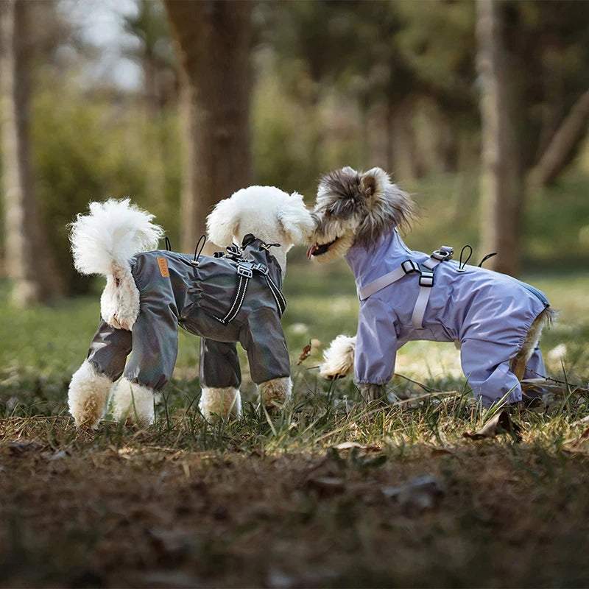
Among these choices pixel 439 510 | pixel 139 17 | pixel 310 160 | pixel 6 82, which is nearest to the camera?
pixel 439 510

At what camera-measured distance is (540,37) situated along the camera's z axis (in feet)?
68.1

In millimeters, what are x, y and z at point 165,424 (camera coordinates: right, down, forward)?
(-602, 605, 3611)

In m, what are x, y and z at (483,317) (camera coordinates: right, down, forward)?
(0.89, 0.11, 3.67)

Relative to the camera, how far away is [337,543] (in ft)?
6.84

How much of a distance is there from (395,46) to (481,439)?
22.0 meters

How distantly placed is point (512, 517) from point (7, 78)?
10956 millimetres

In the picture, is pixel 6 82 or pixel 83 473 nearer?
pixel 83 473

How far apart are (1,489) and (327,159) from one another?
18.3 meters

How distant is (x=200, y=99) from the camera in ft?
24.8

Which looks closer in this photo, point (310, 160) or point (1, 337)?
point (1, 337)

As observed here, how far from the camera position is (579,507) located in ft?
7.57

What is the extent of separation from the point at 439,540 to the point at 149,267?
194 centimetres

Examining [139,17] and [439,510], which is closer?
[439,510]

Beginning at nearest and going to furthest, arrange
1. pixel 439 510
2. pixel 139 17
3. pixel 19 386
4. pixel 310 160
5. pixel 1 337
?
pixel 439 510
pixel 19 386
pixel 1 337
pixel 310 160
pixel 139 17

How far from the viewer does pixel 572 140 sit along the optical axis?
848 inches

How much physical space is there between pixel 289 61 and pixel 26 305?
16096 millimetres

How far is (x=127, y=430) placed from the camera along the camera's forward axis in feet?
11.3

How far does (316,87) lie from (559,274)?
12222 millimetres

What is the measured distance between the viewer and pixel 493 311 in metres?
3.65

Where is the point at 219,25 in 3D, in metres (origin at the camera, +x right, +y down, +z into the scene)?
(-0.72, -2.58, 7.42)

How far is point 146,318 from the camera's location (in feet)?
11.3

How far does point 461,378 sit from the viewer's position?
4.81m
